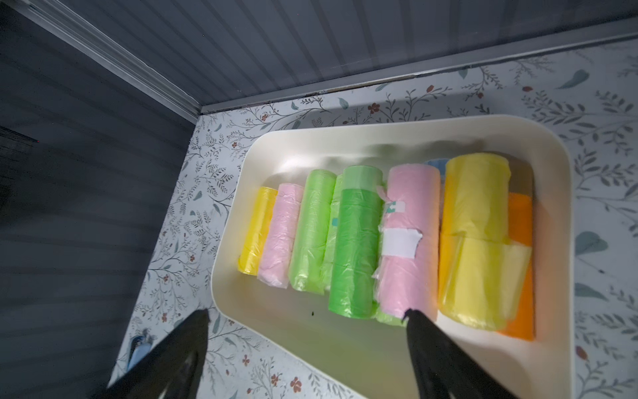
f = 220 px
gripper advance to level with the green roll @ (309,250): 0.166 meters
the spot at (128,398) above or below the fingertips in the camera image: below
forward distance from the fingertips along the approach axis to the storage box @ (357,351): 0.094 meters
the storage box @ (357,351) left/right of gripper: right
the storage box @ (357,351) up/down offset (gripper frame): down: 0.176 meters
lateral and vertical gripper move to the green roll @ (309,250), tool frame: left: 0.002 meters; down: 0.099 meters
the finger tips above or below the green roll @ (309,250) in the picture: below
